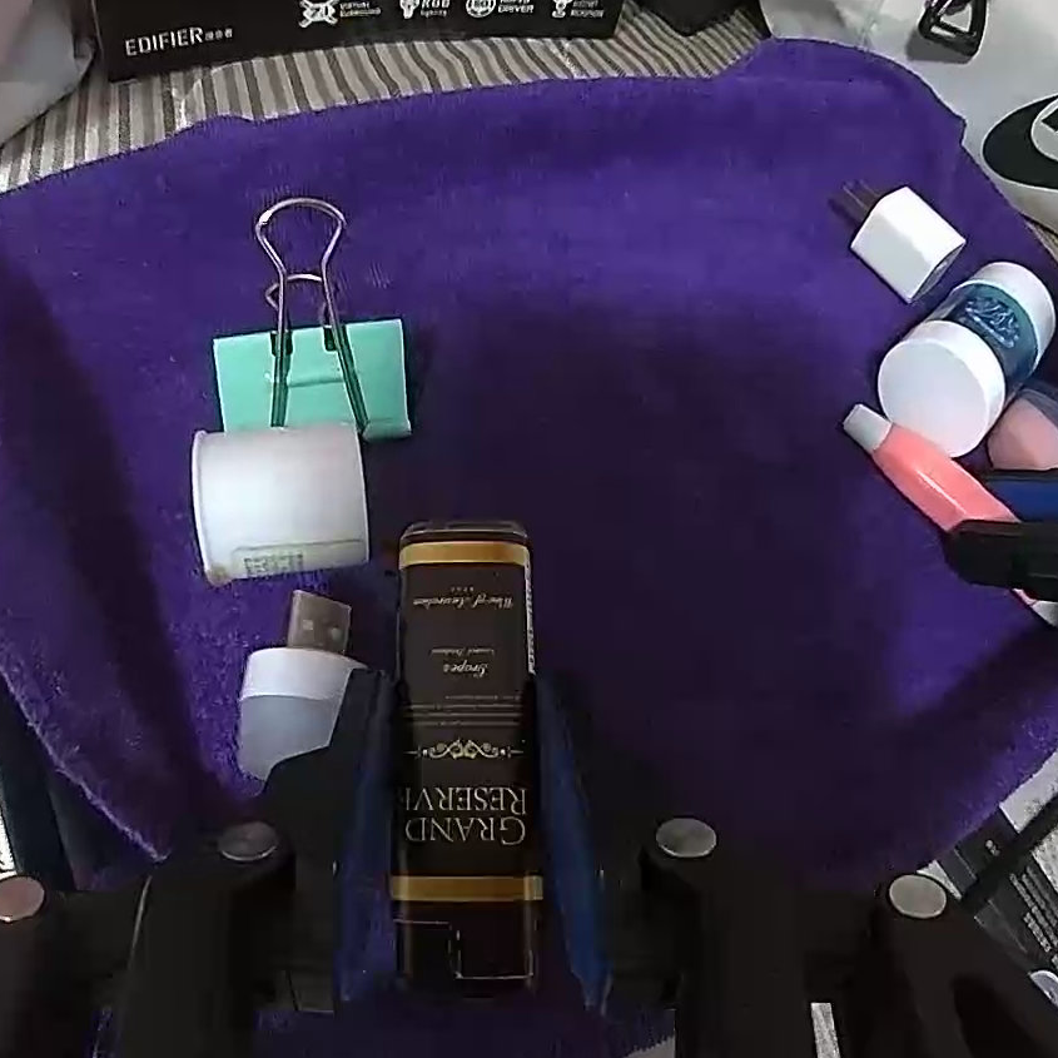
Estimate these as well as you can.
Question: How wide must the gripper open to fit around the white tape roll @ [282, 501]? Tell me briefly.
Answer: Approximately 31 mm.

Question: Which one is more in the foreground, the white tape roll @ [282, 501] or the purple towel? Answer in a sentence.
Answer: The nearer one is the white tape roll.

